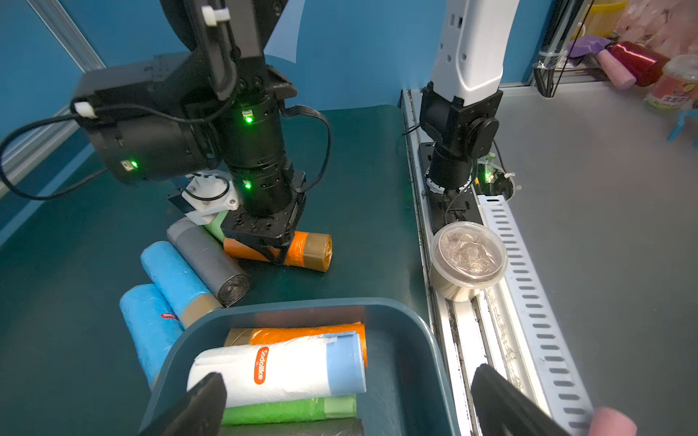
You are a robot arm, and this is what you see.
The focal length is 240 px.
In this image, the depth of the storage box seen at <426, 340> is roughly twenty-one centimetres.
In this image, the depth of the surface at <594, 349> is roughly twenty-six centimetres.
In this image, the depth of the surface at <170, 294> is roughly twenty-nine centimetres.
